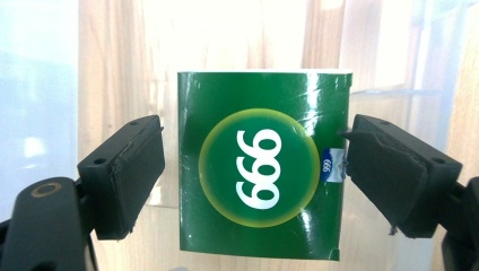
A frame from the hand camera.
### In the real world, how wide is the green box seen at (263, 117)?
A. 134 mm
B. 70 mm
B. 70 mm

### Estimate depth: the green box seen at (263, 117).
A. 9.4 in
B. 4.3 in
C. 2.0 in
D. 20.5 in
B. 4.3 in

